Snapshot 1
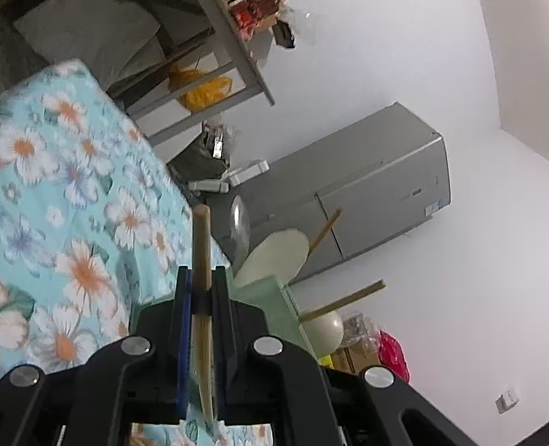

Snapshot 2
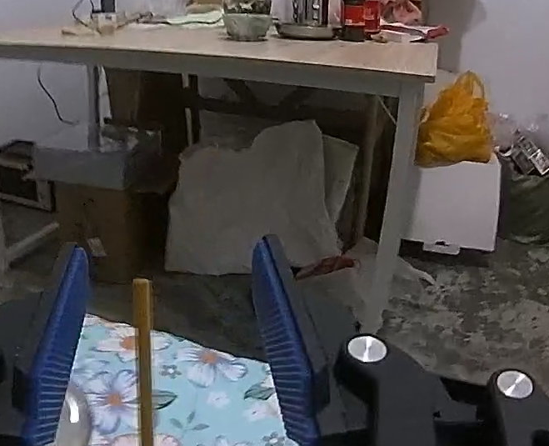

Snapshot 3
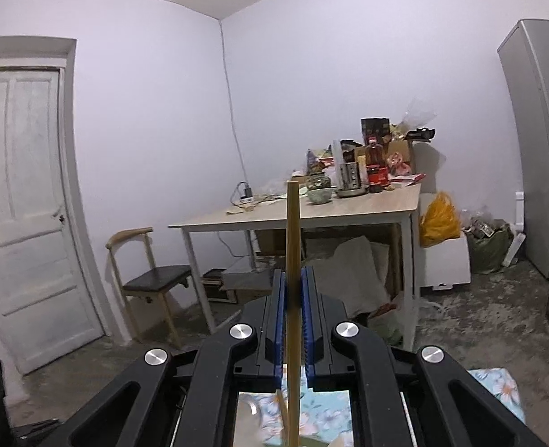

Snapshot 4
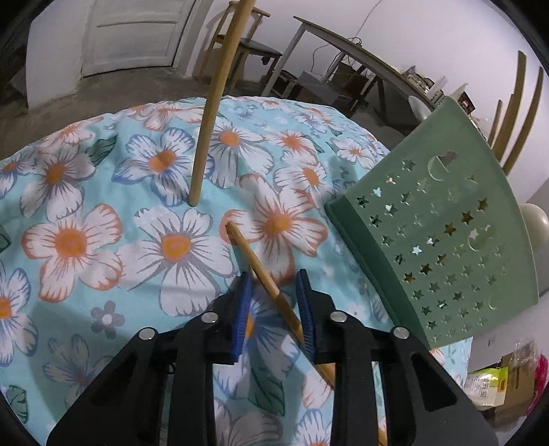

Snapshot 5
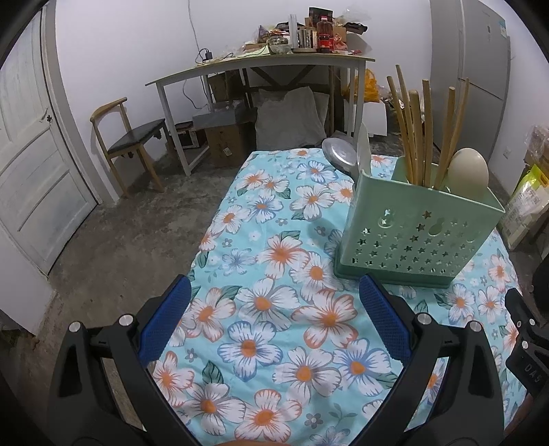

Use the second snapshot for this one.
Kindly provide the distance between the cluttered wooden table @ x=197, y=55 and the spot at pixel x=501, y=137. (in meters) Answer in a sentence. The real-world distance between the cluttered wooden table @ x=197, y=55 and the spot at pixel x=501, y=137 is approximately 1.38 m.
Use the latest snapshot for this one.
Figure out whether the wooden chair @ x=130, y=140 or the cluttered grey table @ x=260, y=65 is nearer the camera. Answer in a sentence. Between the cluttered grey table @ x=260, y=65 and the wooden chair @ x=130, y=140, the one more in the foreground is the cluttered grey table.
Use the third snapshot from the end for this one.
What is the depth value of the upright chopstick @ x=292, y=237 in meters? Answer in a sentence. The camera is separated from the upright chopstick @ x=292, y=237 by 0.12 m.
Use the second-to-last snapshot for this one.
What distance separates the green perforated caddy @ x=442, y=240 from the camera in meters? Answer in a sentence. The green perforated caddy @ x=442, y=240 lies at roughly 0.12 m from the camera.
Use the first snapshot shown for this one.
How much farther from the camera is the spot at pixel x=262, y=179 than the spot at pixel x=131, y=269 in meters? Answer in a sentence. Relative to the camera, the spot at pixel x=262, y=179 is deeper than the spot at pixel x=131, y=269 by 2.15 m.
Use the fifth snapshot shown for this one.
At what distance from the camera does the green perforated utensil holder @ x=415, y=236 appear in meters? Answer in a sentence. The distance from the camera to the green perforated utensil holder @ x=415, y=236 comes out to 0.18 m.
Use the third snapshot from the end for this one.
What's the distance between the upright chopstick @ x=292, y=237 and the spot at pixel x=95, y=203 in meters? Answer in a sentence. Between the upright chopstick @ x=292, y=237 and the spot at pixel x=95, y=203, the distance is 1.78 m.
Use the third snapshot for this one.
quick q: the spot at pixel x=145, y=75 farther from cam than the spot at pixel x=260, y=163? No.
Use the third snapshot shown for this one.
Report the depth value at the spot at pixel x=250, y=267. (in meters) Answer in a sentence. The z-distance from the camera to the spot at pixel x=250, y=267 is 1.54 m.
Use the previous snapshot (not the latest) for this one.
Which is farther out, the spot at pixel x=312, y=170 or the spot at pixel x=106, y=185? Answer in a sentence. As for the spot at pixel x=312, y=170 and the spot at pixel x=106, y=185, the farther away is the spot at pixel x=312, y=170.
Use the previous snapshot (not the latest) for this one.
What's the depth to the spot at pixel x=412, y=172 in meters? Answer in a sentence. The estimated depth of the spot at pixel x=412, y=172 from the camera is 0.12 m.
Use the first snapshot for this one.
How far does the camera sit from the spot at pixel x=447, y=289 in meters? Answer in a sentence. The camera is separated from the spot at pixel x=447, y=289 by 2.12 m.
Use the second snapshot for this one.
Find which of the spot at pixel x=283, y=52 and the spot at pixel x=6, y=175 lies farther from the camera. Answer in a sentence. Of the spot at pixel x=283, y=52 and the spot at pixel x=6, y=175, the camera is farther from the spot at pixel x=6, y=175.
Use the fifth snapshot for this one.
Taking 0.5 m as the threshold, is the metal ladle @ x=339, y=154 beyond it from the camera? No.
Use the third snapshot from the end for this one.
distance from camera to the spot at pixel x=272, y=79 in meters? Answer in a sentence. Looking through the camera, the spot at pixel x=272, y=79 is about 2.36 m away.
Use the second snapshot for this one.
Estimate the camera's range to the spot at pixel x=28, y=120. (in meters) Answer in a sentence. In camera coordinates, the spot at pixel x=28, y=120 has a depth of 2.00 m.
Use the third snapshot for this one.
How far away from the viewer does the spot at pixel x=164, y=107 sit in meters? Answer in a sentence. The distance from the camera to the spot at pixel x=164, y=107 comes out to 1.95 m.
